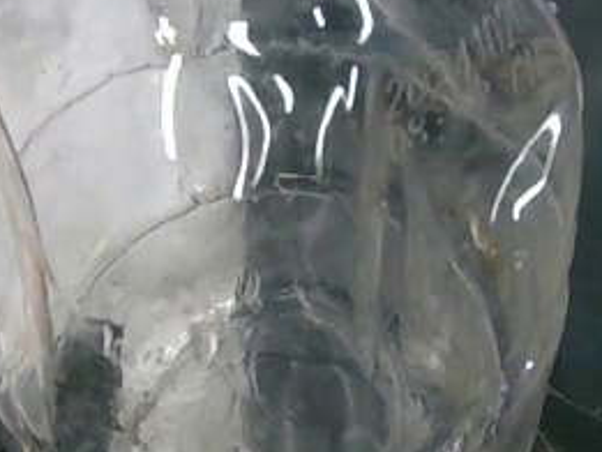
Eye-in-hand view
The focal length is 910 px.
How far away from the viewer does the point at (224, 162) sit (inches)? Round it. Approximately 3 inches
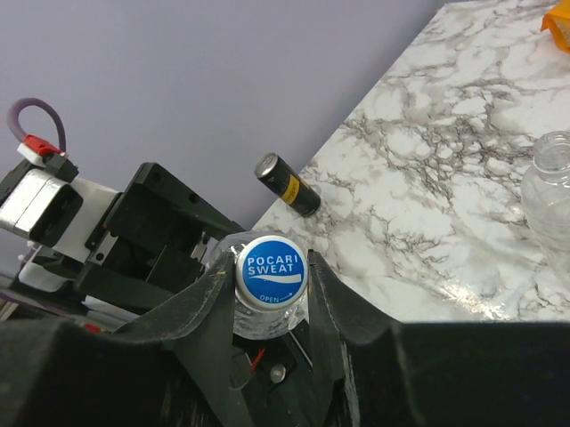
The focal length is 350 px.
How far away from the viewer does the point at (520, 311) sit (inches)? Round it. Approximately 15 inches
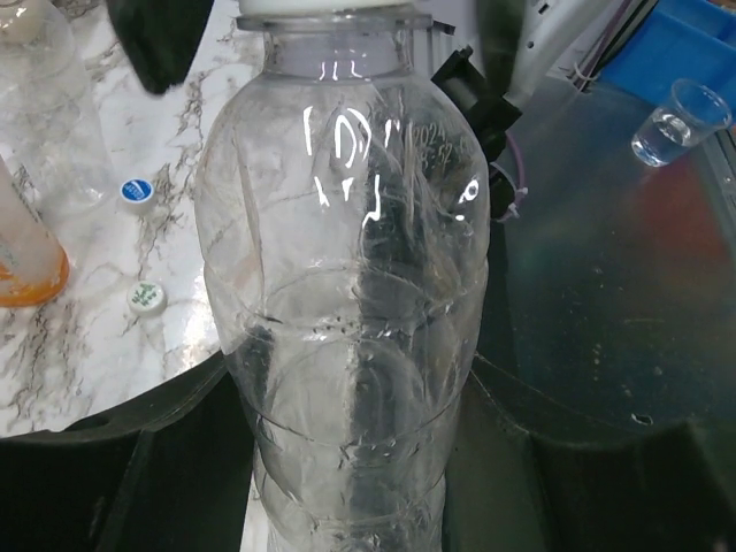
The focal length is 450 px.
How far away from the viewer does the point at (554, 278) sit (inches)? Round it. Approximately 20 inches
